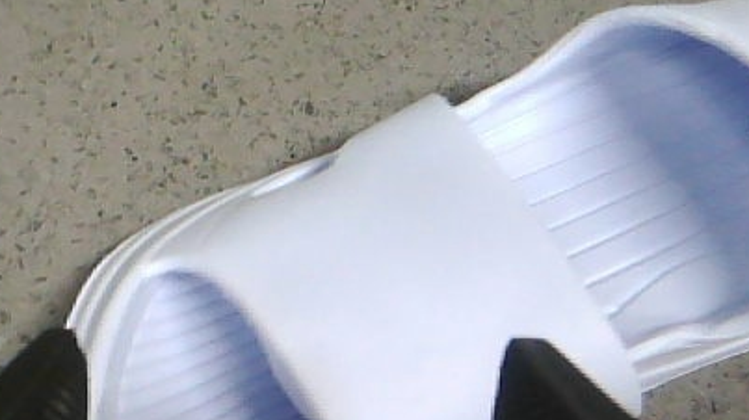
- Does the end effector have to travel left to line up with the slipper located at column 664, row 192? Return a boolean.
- false
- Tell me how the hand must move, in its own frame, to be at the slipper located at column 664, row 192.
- 10.6 centimeters right, then 3.4 centimeters down, then 14.0 centimeters forward
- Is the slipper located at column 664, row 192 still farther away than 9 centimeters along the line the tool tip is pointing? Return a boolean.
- true
